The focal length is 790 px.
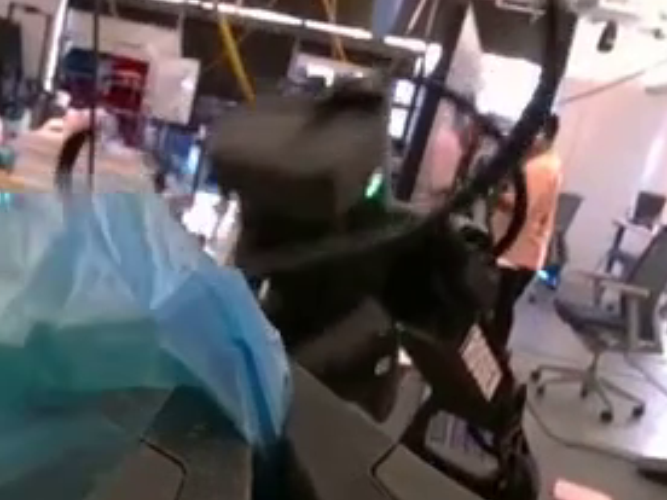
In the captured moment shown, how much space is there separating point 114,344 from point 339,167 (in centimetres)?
18.4

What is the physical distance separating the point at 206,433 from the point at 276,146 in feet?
0.661

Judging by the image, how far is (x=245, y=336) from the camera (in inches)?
3.68

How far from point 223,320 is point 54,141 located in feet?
8.253

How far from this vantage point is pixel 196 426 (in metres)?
0.076

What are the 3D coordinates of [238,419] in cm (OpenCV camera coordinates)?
(-1.0, 1.7, 8.0)

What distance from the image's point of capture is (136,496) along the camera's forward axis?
0.203 feet

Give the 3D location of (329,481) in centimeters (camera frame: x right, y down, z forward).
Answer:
(-0.1, 2.0, 6.9)

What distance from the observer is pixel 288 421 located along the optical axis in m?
0.082

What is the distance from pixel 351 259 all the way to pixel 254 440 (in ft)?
0.692

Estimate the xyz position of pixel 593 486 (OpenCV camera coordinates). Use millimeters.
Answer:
(383, 359, 1275)

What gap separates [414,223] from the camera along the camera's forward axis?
31.5 centimetres

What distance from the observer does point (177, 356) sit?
0.091 meters

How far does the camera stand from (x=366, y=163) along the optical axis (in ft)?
0.935

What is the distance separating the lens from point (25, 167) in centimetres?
240.2

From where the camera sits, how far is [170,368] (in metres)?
0.091
